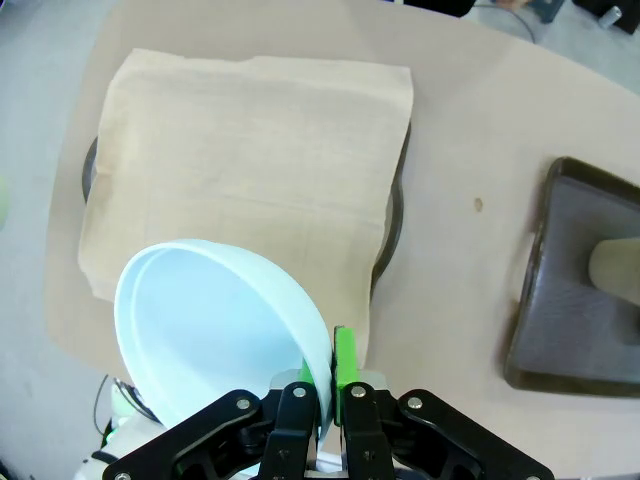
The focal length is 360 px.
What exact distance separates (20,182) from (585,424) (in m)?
2.362

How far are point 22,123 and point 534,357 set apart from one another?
235.2 cm

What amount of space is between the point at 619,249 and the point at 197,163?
514 millimetres

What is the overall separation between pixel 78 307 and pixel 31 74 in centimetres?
193.9

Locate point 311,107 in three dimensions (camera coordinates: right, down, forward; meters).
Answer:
(-0.011, -0.159, 0.396)

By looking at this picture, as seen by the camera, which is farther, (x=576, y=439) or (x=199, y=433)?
(x=576, y=439)

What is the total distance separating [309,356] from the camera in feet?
0.376

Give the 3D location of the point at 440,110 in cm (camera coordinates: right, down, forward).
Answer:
(14.1, -16.1, 39.3)

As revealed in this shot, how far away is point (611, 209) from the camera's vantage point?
1.204 ft

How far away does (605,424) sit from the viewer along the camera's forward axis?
382mm

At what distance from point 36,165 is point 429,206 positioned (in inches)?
76.55

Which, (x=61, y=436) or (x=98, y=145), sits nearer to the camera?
(x=98, y=145)

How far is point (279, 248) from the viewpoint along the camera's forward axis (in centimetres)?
41.4

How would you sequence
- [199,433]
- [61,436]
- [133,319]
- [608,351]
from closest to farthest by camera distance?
[199,433]
[133,319]
[608,351]
[61,436]

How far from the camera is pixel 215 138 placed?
0.417m

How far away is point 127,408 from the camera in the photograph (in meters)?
0.600

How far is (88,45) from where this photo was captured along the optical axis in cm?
137.9

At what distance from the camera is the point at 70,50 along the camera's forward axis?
1391 millimetres

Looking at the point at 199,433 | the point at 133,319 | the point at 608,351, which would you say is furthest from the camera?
the point at 608,351

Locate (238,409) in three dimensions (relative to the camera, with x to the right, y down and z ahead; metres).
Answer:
(-0.024, 0.047, 0.096)

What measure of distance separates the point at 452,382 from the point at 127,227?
0.463m

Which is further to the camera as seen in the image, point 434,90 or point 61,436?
point 61,436

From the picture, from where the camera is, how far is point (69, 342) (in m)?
0.473
